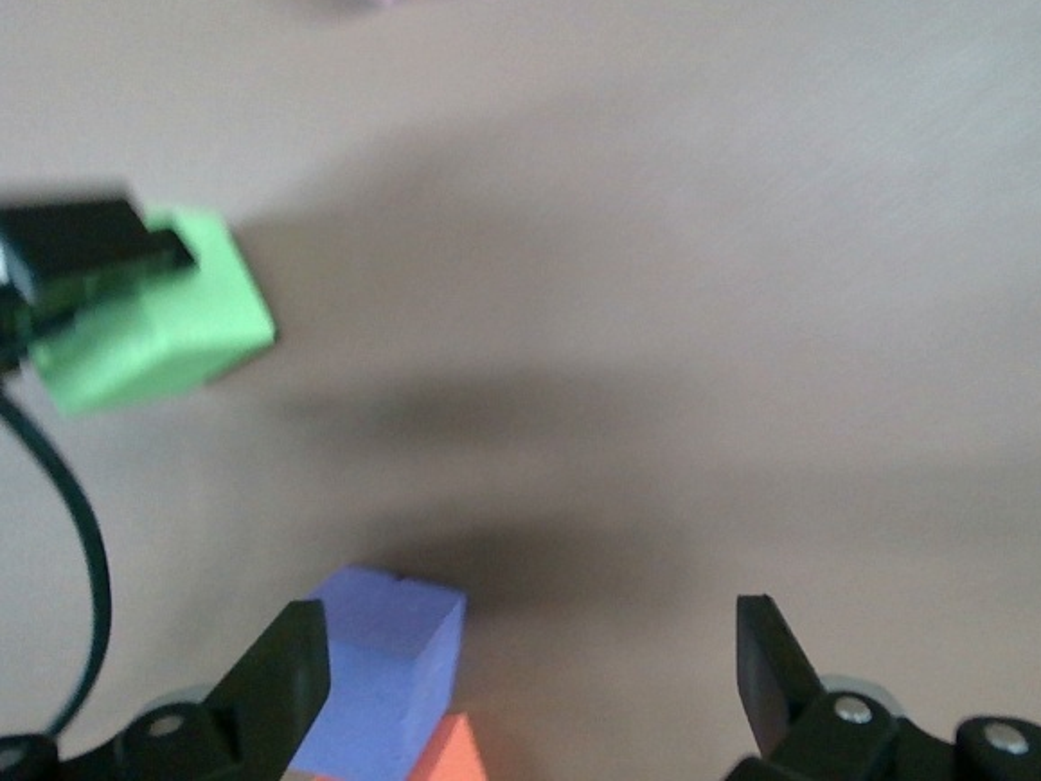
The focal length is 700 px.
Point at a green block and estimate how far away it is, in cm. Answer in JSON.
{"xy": [153, 341], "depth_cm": 23.6}
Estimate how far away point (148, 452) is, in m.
0.33
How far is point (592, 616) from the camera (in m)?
0.31
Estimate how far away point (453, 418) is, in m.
0.31
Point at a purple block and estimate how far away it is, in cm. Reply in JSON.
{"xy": [392, 627], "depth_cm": 27.1}
